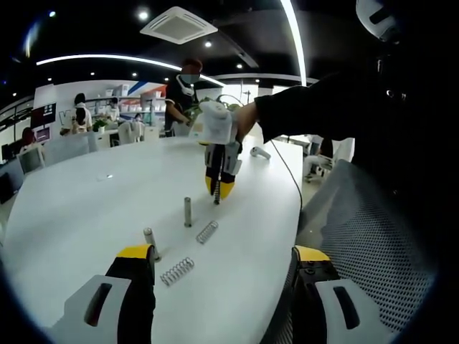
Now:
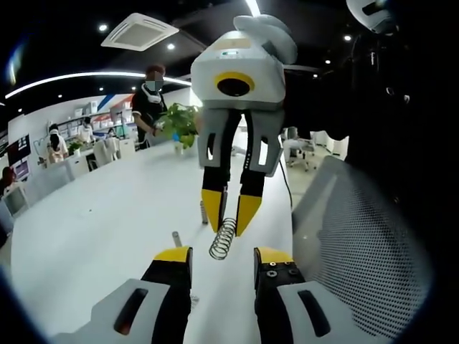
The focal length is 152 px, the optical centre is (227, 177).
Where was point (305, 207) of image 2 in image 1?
[314, 207]
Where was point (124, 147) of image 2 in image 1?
[149, 133]
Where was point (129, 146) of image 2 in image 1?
[153, 133]
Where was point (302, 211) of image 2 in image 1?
[310, 211]
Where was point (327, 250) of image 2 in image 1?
[328, 245]
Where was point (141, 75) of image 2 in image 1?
[176, 68]
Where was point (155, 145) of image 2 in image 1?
[180, 135]
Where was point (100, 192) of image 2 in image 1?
[120, 164]
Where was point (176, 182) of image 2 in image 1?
[195, 168]
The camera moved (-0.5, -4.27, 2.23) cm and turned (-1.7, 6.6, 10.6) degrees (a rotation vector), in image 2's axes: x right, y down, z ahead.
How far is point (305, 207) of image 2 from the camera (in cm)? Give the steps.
Same point in image 1: (314, 207)
Lens distortion: too large to triangulate
Depth by eye ≈ 30.8 cm
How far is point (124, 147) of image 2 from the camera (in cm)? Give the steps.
Same point in image 1: (149, 133)
Lens distortion: too large to triangulate
Depth by eye ≈ 263.4 cm
